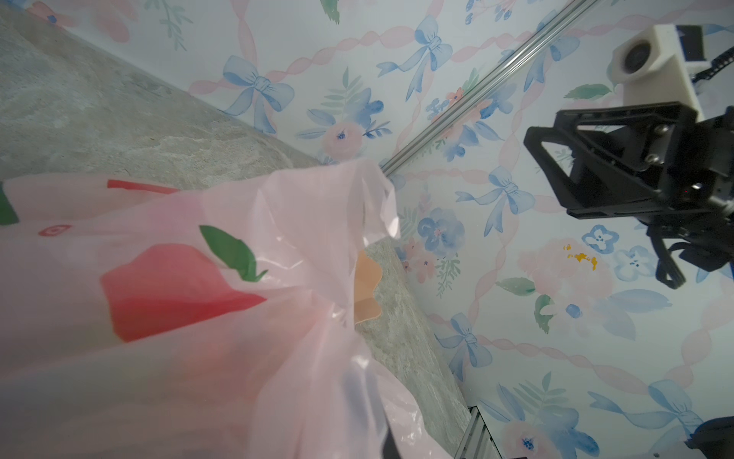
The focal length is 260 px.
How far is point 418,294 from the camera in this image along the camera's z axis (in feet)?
2.753

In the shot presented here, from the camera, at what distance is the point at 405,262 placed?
876 mm

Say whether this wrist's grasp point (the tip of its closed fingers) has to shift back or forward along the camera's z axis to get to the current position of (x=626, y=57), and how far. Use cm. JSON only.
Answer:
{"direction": "forward", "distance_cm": 13.1}

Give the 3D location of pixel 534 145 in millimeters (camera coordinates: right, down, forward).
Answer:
(154, -74, 228)

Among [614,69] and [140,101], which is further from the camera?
[140,101]

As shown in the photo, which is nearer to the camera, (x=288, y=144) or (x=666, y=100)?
(x=666, y=100)

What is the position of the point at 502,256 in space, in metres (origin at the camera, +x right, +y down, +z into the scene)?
(0.394, 0.058, 0.714)

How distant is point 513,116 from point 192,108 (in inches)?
31.33

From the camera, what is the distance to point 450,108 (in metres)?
0.809

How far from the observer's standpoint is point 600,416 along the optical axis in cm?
57.2

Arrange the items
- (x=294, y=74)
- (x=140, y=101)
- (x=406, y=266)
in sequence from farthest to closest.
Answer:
(x=406, y=266) > (x=294, y=74) > (x=140, y=101)

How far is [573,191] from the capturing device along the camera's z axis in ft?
0.752

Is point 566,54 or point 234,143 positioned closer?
point 234,143

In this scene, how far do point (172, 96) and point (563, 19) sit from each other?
0.930m

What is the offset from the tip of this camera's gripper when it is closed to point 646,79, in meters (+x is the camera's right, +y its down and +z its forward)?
(0.237, -0.171, 0.118)

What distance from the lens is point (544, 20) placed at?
67.4 centimetres

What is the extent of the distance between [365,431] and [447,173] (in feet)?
2.771

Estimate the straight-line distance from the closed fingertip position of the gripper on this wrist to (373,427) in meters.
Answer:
0.030

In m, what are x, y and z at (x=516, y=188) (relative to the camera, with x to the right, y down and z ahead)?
(0.433, -0.119, 0.715)

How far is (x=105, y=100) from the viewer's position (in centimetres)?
32.4

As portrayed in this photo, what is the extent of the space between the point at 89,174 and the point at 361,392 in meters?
0.359

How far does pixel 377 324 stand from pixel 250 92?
0.517 m

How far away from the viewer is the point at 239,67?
47.7 cm

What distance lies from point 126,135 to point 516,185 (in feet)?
2.717

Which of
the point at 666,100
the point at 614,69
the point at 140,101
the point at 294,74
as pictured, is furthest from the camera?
the point at 294,74

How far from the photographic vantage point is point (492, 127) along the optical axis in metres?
0.768

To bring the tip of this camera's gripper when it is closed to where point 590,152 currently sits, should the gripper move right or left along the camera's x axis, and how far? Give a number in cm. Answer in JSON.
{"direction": "right", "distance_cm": 16.9}
